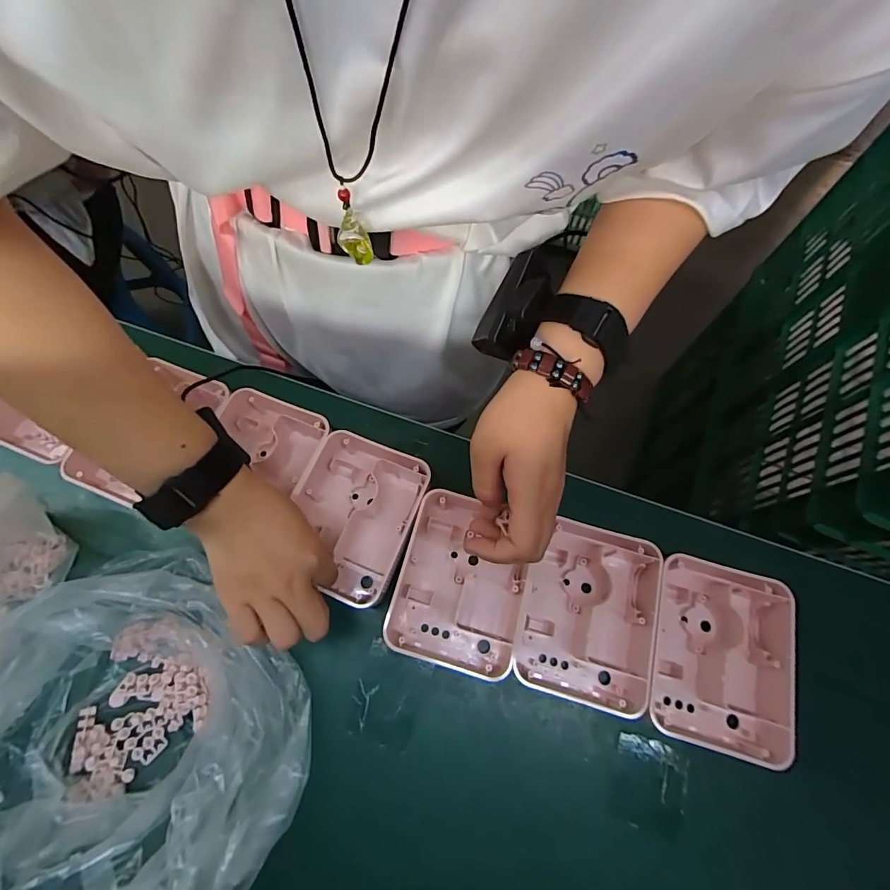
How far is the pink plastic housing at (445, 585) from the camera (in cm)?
36.0
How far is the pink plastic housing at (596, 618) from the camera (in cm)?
34.9
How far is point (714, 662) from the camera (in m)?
0.319
